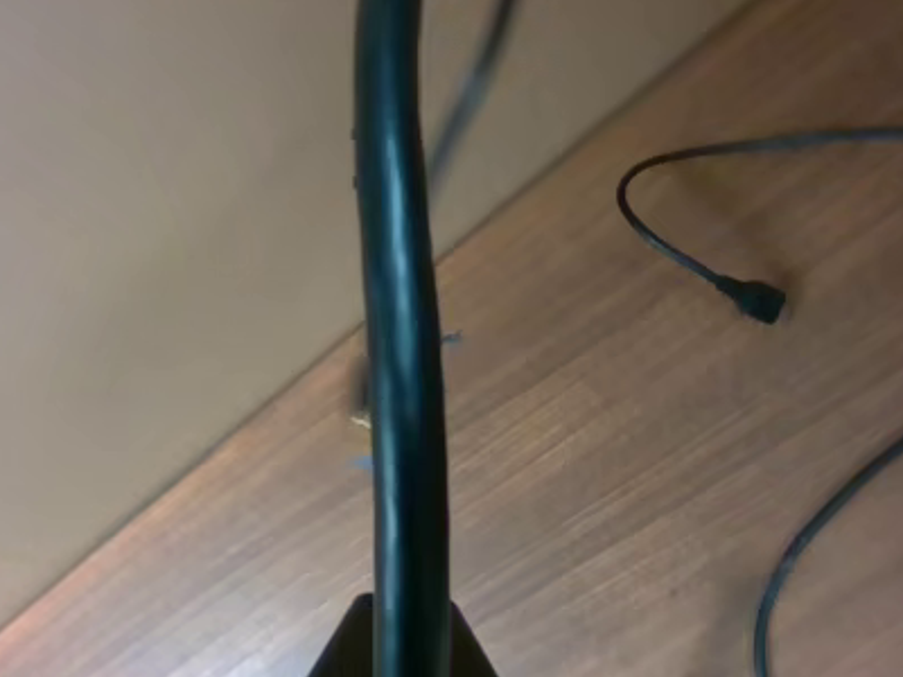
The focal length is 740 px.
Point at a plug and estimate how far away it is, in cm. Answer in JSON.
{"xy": [757, 296], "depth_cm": 43.7}
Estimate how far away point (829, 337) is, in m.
0.422
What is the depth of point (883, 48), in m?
0.458
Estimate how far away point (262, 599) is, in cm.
54.6
